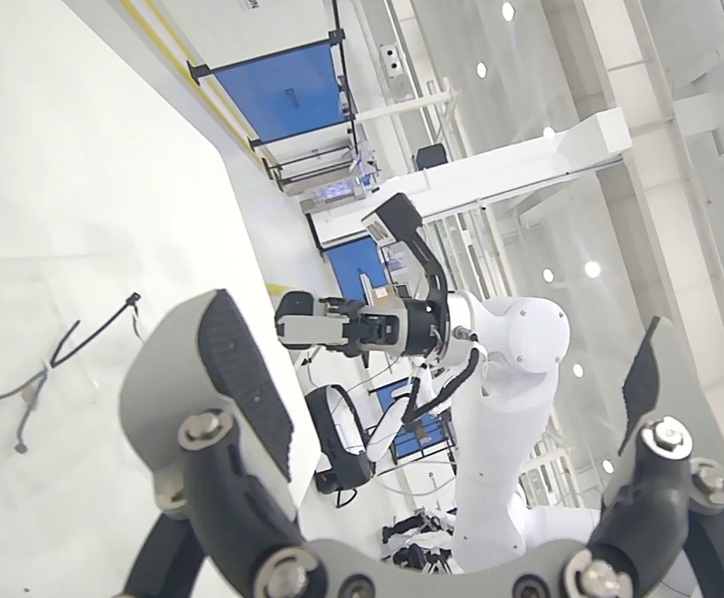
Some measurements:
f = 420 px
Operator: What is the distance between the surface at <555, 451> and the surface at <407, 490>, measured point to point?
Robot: 228 cm.
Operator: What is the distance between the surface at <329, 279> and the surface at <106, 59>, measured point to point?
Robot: 535 cm.
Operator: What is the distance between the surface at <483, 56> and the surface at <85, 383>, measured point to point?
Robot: 621 cm.
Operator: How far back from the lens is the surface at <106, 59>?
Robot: 48 cm.
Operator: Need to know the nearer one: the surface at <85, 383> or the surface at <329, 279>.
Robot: The surface at <85, 383>.
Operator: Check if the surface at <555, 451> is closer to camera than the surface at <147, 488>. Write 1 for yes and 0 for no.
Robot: 0
